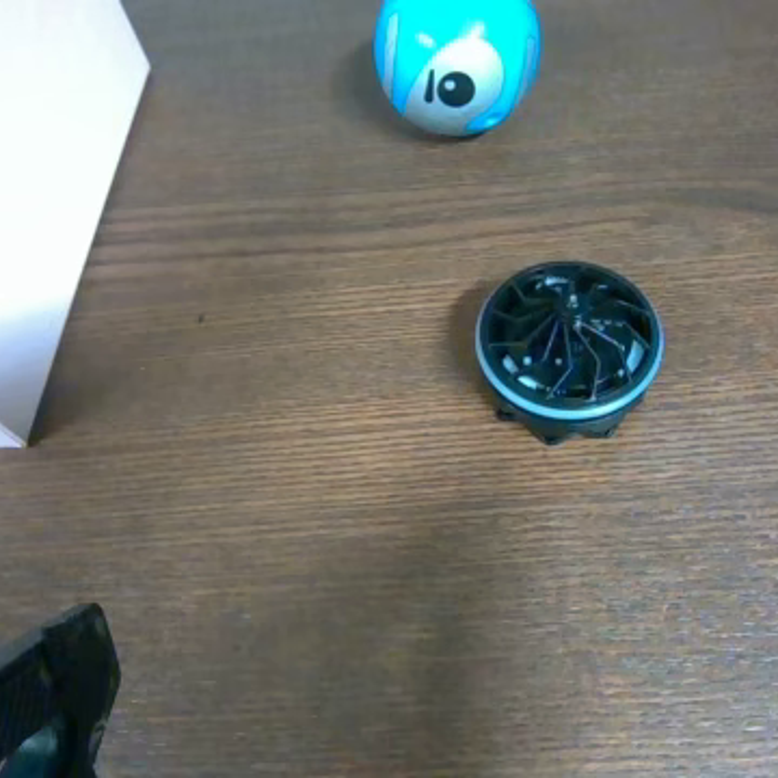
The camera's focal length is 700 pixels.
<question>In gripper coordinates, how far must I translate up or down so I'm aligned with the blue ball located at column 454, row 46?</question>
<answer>7.8 centimetres up</answer>
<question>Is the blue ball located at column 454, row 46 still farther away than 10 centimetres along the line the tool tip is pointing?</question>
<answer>Yes</answer>
